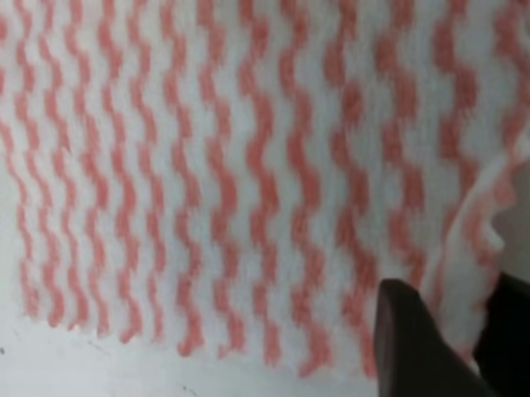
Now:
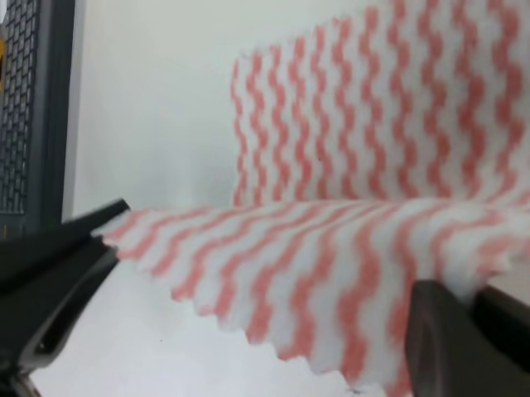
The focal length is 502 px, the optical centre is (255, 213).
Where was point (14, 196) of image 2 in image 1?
out of view
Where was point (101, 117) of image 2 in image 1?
out of view
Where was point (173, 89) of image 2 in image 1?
out of view
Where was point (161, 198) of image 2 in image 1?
out of view
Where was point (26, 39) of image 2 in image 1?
out of view
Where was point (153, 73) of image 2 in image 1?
out of view
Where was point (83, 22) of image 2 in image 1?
out of view
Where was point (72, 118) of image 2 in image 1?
out of view
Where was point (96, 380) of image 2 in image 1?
out of view
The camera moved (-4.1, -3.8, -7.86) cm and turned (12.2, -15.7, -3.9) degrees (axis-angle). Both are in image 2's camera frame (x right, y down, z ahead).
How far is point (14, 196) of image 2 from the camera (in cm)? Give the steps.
Match in image 1: out of view, so can't triangulate
Estimated depth ≈ 45.3 cm
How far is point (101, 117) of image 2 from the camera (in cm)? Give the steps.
Match in image 1: out of view, so can't triangulate
Estimated depth ≈ 39.5 cm
